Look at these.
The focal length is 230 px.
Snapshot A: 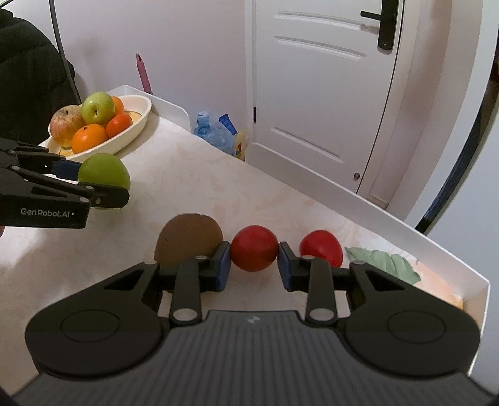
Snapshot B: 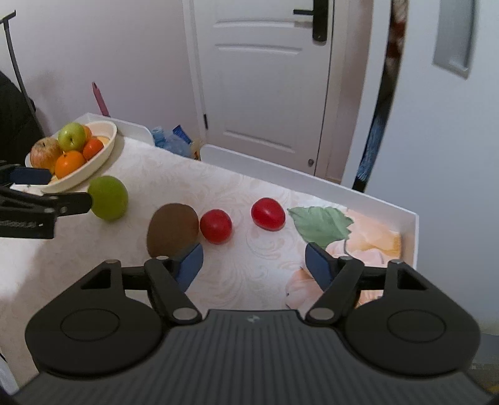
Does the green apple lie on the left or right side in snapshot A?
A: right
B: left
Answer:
B
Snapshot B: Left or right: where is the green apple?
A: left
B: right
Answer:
A
